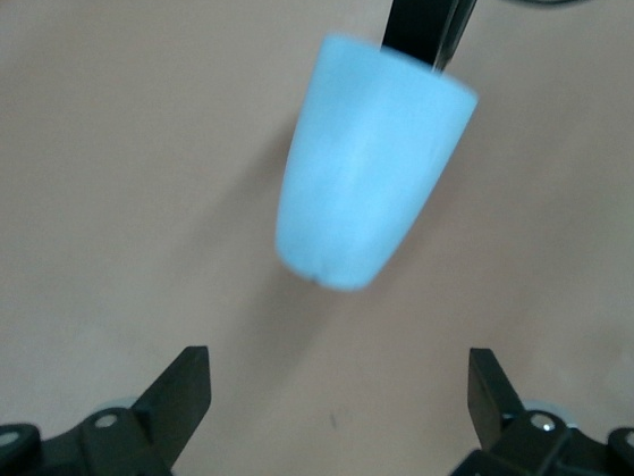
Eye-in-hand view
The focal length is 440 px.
Tell me the gap between the fingertips and the light-blue tapered plastic cup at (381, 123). Measure in mm. Just the number.
100
